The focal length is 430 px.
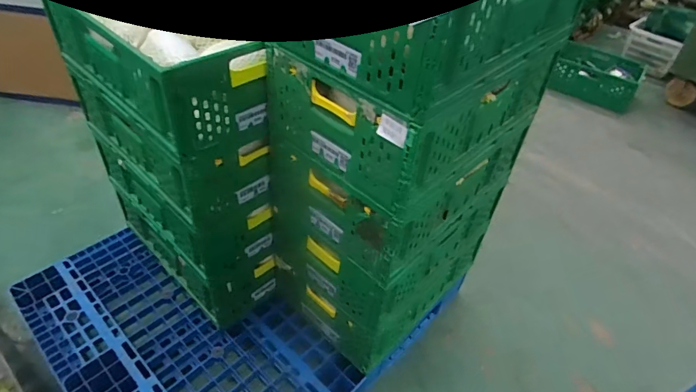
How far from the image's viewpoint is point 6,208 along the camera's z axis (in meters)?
1.80

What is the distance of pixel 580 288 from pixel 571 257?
0.15 meters

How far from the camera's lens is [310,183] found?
0.99 metres

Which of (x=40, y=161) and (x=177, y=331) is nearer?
(x=177, y=331)

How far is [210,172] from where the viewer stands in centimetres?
96.5

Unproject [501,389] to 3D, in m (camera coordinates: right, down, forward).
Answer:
(0.513, 0.647, 1.455)

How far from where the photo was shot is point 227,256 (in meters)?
1.16

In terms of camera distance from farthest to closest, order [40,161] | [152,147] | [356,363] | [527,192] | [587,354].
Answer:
1. [527,192]
2. [40,161]
3. [587,354]
4. [356,363]
5. [152,147]

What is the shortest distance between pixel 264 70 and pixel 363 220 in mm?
378

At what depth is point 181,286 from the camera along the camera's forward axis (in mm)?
1421

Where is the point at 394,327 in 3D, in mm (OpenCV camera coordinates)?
(132, 368, 1221)

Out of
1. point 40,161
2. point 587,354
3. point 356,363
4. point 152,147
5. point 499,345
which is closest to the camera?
point 152,147

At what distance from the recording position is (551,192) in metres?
2.24

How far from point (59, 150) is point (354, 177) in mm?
1828

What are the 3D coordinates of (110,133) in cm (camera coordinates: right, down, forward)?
(-64.2, -16.8, 117.2)

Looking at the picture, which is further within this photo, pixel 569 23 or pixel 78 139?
pixel 78 139

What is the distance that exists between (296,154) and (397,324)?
585 millimetres

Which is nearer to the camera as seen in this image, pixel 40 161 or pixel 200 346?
pixel 200 346

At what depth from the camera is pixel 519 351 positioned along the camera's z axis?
1494mm

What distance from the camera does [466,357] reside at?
4.879ft

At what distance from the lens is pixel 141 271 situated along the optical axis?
1.48m

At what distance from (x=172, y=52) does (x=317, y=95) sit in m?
0.31

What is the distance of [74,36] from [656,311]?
2158mm
